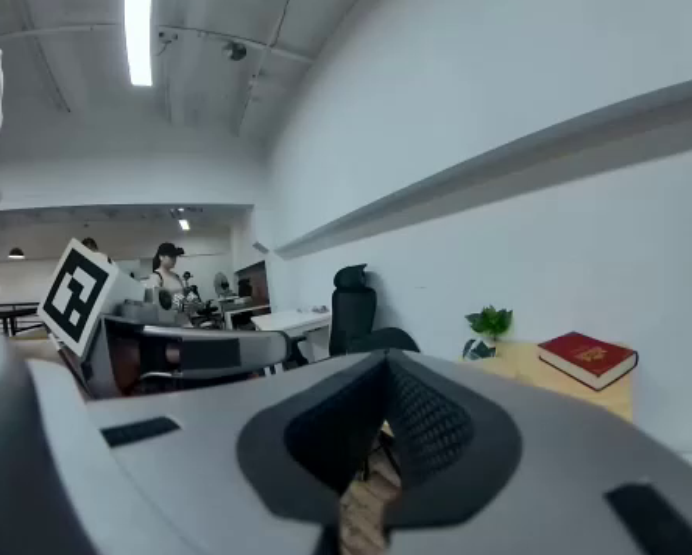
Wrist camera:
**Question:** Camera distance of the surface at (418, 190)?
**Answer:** 109.4 cm

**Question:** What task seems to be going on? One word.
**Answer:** Grasping

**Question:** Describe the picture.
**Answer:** A wide-angle view past a grey gripper shows a white-walled room with a red book and a green plant on a wooden table, a black office chair, a black-and-white marker and a person in a black cap in the background.

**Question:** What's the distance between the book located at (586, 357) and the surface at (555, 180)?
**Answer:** 60.8 cm

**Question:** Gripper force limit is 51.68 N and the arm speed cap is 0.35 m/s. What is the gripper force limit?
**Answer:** 51.68 N

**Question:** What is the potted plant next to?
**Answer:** A red book

